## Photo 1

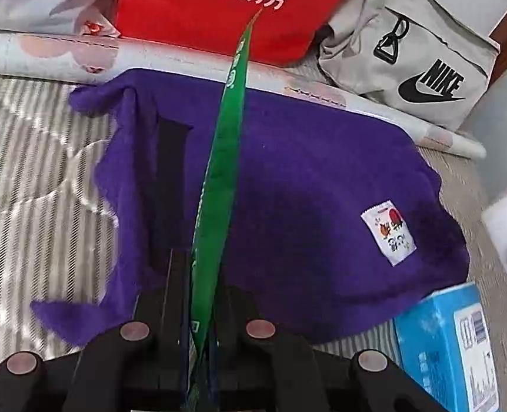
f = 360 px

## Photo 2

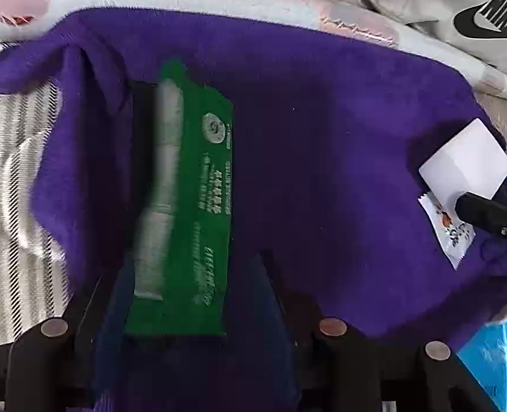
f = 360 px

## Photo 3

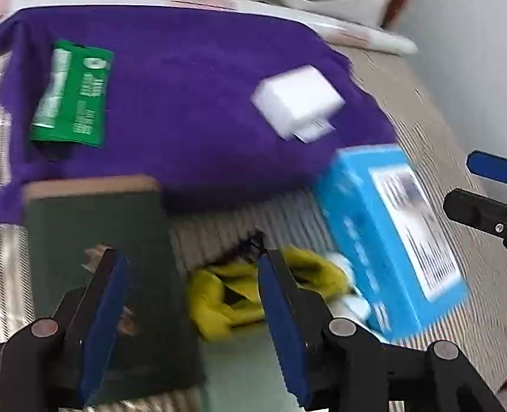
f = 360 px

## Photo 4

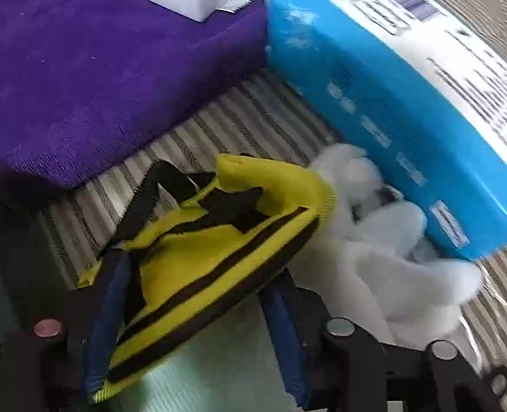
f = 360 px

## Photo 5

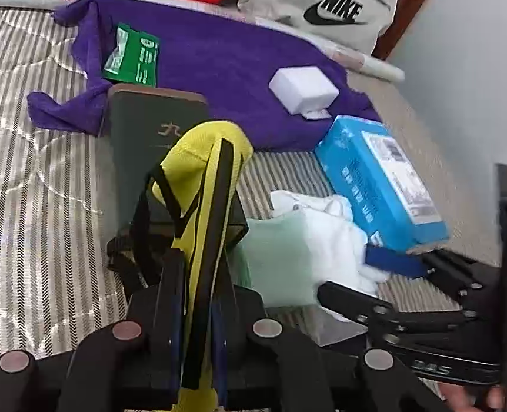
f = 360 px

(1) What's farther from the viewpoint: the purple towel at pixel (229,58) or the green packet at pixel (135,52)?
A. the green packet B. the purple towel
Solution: B
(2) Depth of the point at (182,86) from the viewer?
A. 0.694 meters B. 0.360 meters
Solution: B
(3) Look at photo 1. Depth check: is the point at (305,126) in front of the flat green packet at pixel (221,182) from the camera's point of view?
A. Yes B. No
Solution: B
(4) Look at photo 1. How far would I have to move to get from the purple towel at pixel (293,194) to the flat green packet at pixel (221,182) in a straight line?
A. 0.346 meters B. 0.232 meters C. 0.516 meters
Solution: B
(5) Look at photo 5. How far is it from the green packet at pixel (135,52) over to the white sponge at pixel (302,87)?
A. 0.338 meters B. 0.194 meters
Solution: B
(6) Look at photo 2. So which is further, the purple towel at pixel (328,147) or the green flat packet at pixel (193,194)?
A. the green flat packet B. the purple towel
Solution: B
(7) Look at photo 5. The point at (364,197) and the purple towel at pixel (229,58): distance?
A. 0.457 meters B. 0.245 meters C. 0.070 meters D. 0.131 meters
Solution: B
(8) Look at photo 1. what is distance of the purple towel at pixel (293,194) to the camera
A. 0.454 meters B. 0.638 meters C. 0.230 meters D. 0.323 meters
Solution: D
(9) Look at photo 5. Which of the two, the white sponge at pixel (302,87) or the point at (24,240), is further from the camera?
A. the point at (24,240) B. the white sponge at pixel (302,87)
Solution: B
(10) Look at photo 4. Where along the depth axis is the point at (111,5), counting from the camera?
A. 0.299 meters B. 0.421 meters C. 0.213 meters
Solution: C
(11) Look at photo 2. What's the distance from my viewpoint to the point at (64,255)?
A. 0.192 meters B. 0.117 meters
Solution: B
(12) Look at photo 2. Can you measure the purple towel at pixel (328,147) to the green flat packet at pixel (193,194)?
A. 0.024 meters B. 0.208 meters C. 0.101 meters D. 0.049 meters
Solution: C
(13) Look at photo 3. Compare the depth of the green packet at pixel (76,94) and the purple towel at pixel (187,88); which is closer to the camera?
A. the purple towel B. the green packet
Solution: B
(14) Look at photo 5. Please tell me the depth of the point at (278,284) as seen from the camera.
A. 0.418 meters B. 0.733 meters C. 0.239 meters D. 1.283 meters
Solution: C
